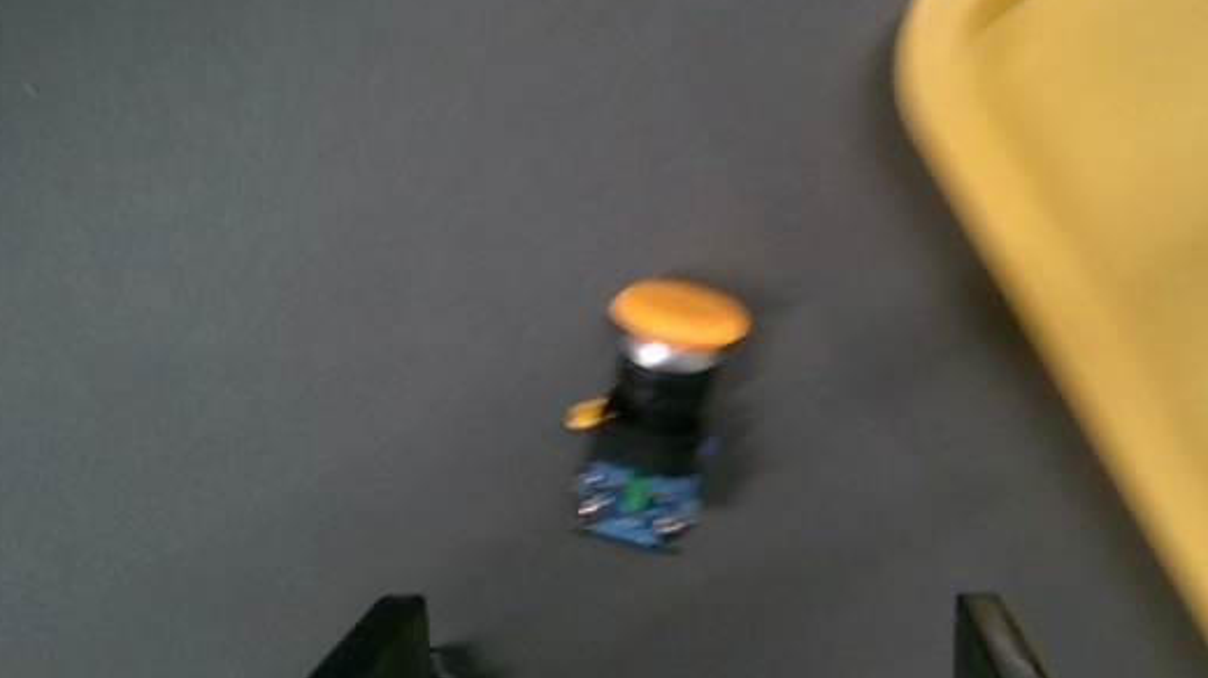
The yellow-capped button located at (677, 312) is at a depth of 262 millimeters.
